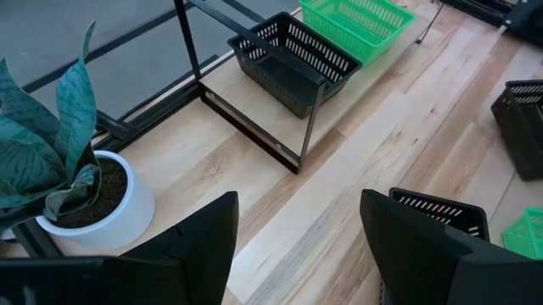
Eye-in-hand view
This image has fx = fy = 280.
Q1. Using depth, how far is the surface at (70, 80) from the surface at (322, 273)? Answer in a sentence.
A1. Taking depth into account, the surface at (70, 80) and the surface at (322, 273) are 31.9 centimeters apart.

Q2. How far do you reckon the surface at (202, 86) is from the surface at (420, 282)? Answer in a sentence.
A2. In the real scene, the surface at (202, 86) and the surface at (420, 282) are separated by 40.2 centimeters, point to point.

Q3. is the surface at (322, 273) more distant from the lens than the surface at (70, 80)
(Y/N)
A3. Y.

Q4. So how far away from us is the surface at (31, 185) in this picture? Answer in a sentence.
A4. In camera coordinates, the surface at (31, 185) has a depth of 21.4 centimeters.

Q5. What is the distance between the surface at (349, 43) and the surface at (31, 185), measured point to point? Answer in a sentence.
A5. The Euclidean distance from the surface at (349, 43) to the surface at (31, 185) measures 40.9 centimeters.

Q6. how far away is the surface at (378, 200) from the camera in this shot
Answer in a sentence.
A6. The surface at (378, 200) appears at a camera distance of 9.3 centimeters.

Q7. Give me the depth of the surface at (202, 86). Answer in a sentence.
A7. From the lens, the surface at (202, 86) is about 41.7 centimeters away.

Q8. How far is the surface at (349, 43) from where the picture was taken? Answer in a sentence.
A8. The surface at (349, 43) lies at roughly 41.0 centimeters from the camera.

